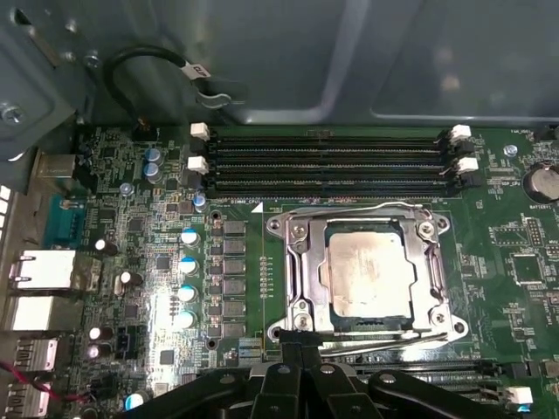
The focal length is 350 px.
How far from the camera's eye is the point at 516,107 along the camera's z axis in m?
0.202

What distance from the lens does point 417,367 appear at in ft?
0.561

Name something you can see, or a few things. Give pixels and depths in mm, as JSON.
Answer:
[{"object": "cpu", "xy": [371, 275], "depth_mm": 178}]

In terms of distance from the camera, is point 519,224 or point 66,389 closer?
point 66,389

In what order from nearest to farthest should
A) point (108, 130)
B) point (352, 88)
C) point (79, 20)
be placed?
point (79, 20), point (352, 88), point (108, 130)

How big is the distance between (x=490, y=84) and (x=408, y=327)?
0.135 meters

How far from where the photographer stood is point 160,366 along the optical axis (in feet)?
0.550

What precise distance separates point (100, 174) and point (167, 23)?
0.095m

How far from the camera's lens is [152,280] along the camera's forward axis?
7.07 inches

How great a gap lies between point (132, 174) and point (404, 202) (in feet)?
0.516

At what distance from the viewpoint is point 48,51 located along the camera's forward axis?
0.130 meters

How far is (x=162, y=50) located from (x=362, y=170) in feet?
0.396

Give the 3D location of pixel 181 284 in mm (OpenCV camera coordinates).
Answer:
(-50, 36, 179)

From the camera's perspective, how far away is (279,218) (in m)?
0.191

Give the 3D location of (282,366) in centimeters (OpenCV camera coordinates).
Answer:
(0.1, 4.7, 10.7)

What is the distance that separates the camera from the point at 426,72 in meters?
0.172

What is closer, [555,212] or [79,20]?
[79,20]

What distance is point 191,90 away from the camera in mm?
181
